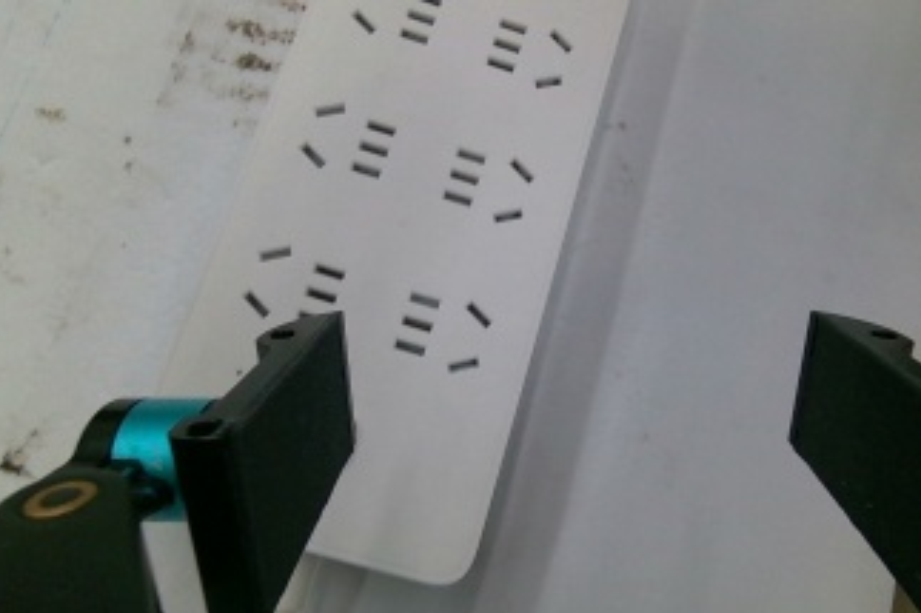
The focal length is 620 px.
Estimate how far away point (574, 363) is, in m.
0.19
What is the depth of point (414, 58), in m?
0.17
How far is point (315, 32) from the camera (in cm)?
16.8
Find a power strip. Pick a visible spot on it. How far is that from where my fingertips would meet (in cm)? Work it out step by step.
Where the fingertips would meet: pixel (574, 353), depth ≈ 11.2 cm
Power strip: pixel (400, 220), depth ≈ 16.2 cm
Forward = object depth - fingertip depth = 16.2 - 11.2 = 5.0 cm
Right of the fingertips ≈ -4.1 cm
Down from the fingertips ≈ -3.4 cm
Distance = √(forward² + right² + down²) = √(5.0² + (-4.1)² + (-3.4)²) = 7.3 cm
